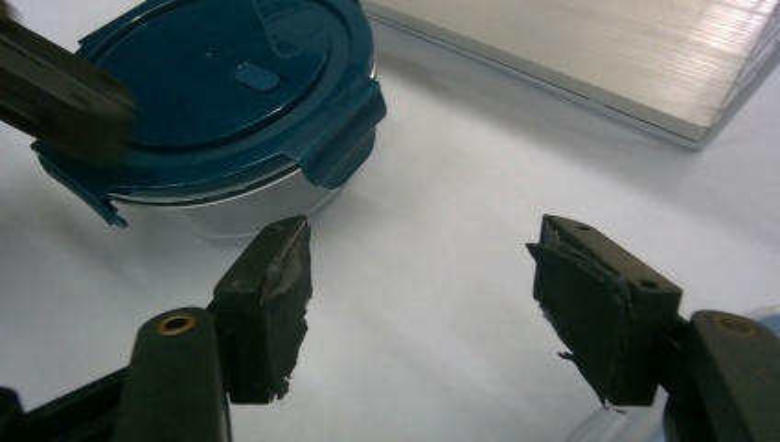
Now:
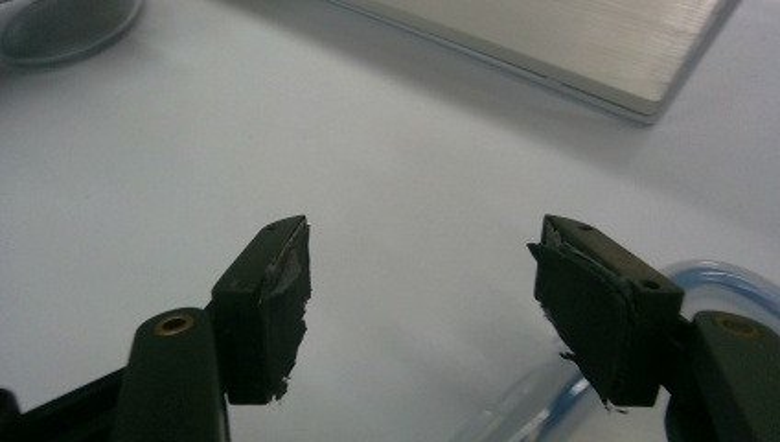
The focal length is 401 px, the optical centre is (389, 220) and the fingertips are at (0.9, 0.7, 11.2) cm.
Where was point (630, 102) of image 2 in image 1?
[676, 126]
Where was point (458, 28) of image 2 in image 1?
[497, 46]
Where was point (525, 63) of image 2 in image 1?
[565, 83]
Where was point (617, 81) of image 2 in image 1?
[663, 105]
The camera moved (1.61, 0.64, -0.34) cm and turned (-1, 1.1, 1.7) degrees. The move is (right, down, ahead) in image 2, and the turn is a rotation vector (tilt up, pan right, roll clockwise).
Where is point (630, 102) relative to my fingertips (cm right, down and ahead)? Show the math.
In image 1: (676, 126)
Lens distortion: small
With the camera's turn undone = (676, 126) rotated by (1, -1.1, -1.7) degrees = (663, 112)
Parallax in x = 663 - 630 = 33 px
Pixels from centre = 663 - 389 = 274 px
Depth = (focal length * move right - pixels from centre * move ahead) / parallax = (401 * 1.61 - 274 * (-0.34)) / 33 = (645.61 - (-93.16)) / 33 = 738.77 / 33 = 22.4 cm
Right of the camera: about 13.6 cm
Down from the camera: about -6.7 cm
Offset = (right, down, depth) - fingertips = (13.6, -6.7, 22.4) - (0.9, 0.7, 11.2) = (12.7, -7.4, 11.2) cm
Between the fingers? no
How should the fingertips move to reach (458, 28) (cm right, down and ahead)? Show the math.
In image 1: (497, 46)
Lens distortion: small
With the camera's turn undone = (497, 46) rotated by (1, -1.1, -1.7) degrees = (484, 35)
Parallax in x = 484 - 458 = 26 px
Pixels from centre = 484 - 389 = 95 px
Depth = (focal length * move right - pixels from centre * move ahead) / parallax = (401 * 1.61 - 95 * (-0.34)) / 26 = (645.61 - (-32.3)) / 26 = 677.91 / 26 = 26.1 cm
Right of the camera: about 4.6 cm
Down from the camera: about -12.6 cm
Offset = (right, down, depth) - fingertips = (4.6, -12.6, 26.1) - (0.9, 0.7, 11.2) = (3.7, -13.3, 14.9) cm
Between the fingers? no
